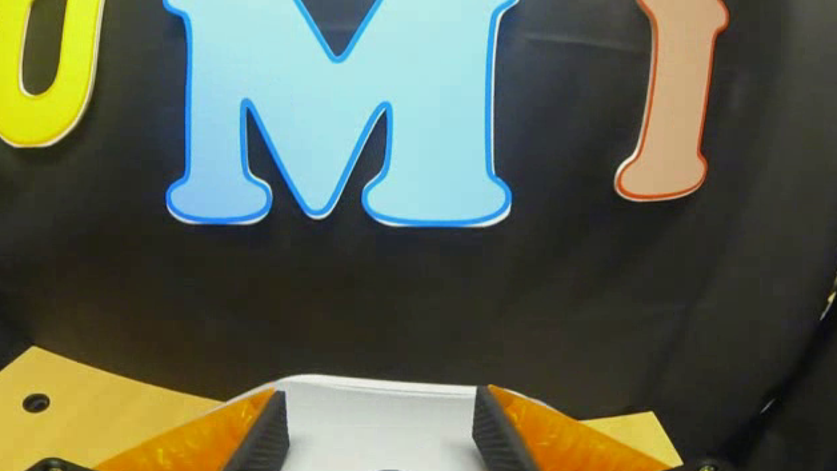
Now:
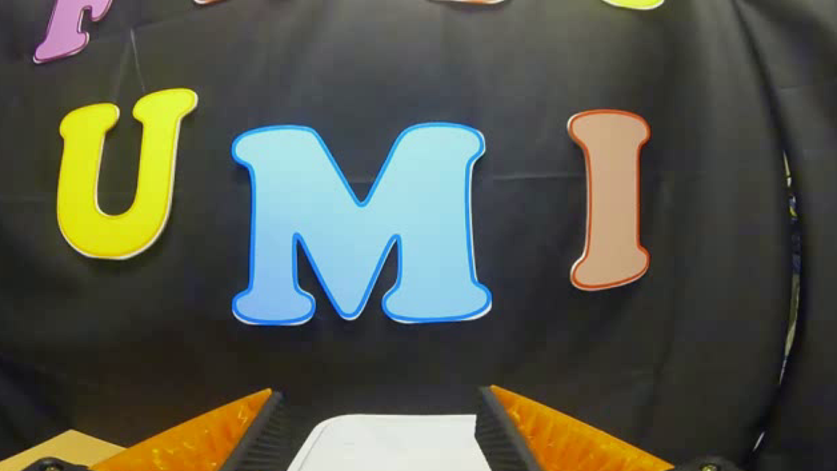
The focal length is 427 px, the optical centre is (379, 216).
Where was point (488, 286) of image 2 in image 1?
[508, 181]
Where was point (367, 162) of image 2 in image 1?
[347, 4]
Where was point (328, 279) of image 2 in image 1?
[289, 162]
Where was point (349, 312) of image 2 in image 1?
[317, 209]
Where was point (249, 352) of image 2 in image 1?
[191, 262]
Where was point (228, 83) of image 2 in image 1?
out of view
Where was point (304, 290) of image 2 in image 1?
[257, 177]
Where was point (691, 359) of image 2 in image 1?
[726, 304]
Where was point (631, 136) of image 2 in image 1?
[707, 18]
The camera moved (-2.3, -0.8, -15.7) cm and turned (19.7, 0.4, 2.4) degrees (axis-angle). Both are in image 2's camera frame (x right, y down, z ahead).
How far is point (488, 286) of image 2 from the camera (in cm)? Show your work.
Same point in image 1: (508, 181)
Lens distortion: too large to triangulate
Estimated depth ≈ 55.6 cm
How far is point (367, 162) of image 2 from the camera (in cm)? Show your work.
Same point in image 1: (347, 4)
Lens distortion: too large to triangulate
Estimated depth ≈ 56.6 cm
